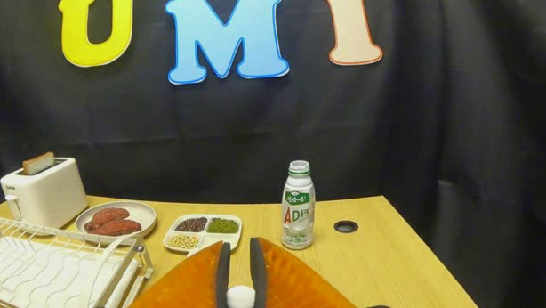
1. Is the spot at pixel (459, 144) less than 52 centimeters from the camera?
no
2. How far from the camera would you say the bottle is?
50.8 centimeters
3. How much distance separates the camera from the table at pixel (405, 275)?
42.4 centimeters
4. Where in the image do you see the divided tray, and how far from the camera (in cm)?
(203, 232), 57.9 centimeters
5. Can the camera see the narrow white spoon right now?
no
6. I'm checking: the spot at pixel (60, 235) further than 70 centimeters from the camera?
no
7. What is the depth value of the toaster?
49.3 centimeters
